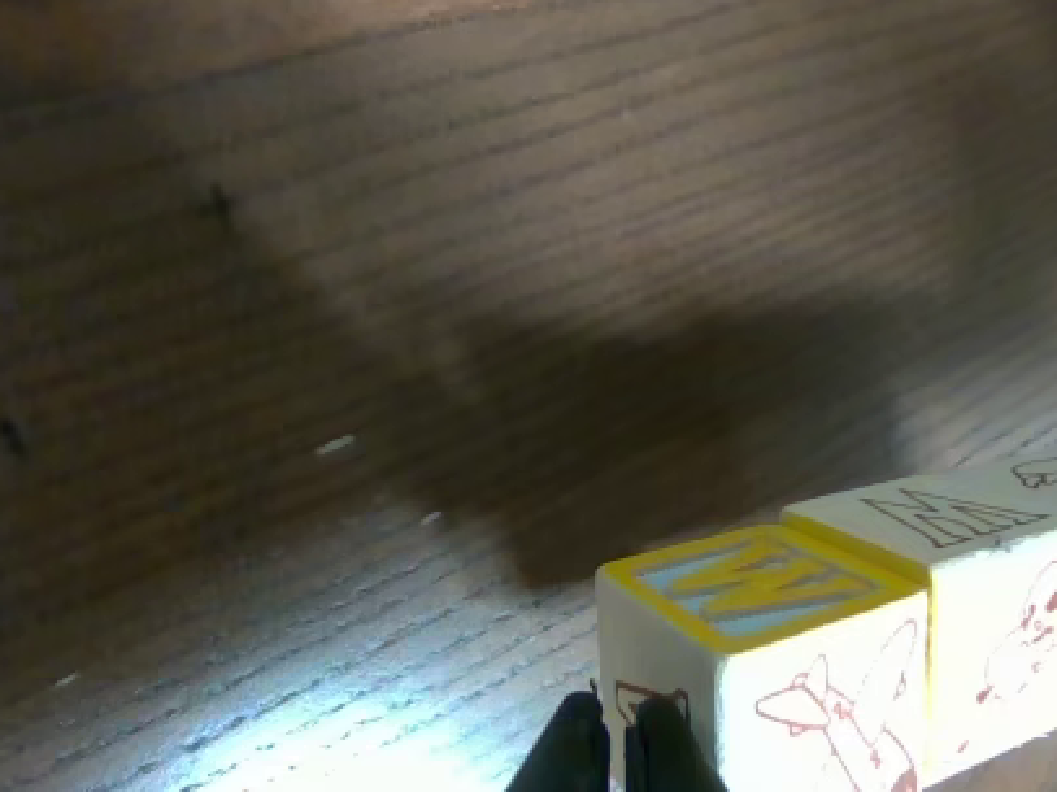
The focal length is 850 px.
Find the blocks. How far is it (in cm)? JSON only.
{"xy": [925, 650], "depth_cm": 9.8}
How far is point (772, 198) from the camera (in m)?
0.153
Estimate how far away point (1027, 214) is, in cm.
18.7
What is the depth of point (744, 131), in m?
0.149
